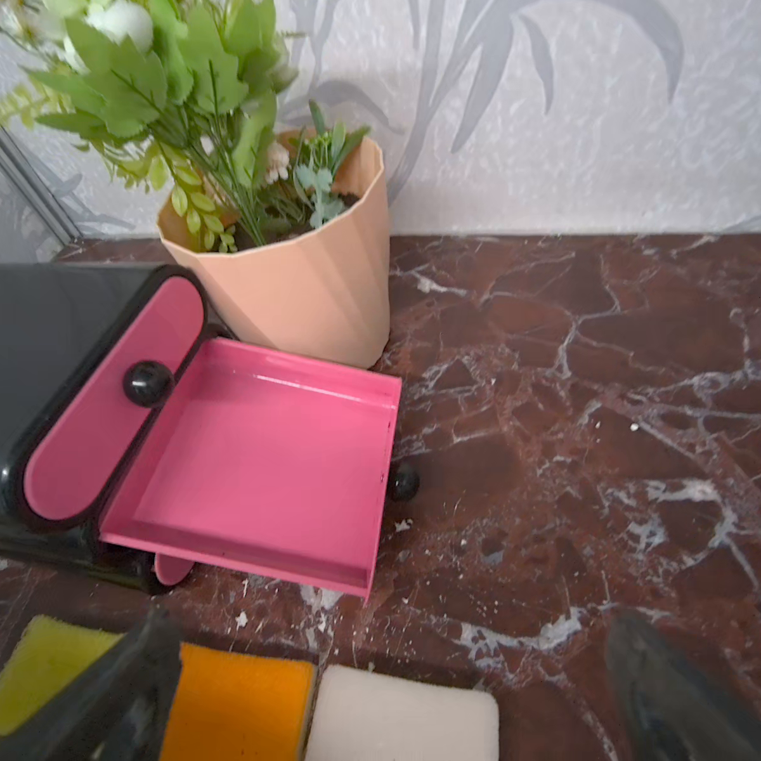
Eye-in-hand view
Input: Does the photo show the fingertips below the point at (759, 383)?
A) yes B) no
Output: A
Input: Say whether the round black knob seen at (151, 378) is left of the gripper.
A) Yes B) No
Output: A
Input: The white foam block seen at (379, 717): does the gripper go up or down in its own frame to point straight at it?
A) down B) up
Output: A
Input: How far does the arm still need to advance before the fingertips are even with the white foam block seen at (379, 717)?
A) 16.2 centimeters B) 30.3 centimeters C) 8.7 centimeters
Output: C
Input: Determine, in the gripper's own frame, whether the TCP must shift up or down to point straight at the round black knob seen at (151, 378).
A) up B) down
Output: B
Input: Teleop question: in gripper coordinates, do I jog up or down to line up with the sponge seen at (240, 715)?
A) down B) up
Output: A
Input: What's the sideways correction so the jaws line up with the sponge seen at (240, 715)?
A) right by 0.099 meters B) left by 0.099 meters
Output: B
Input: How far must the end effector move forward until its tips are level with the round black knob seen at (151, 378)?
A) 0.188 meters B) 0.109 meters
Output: A
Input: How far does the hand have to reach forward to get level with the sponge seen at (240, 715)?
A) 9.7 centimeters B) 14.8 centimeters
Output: A
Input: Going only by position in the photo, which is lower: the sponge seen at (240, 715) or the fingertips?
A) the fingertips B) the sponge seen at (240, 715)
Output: B
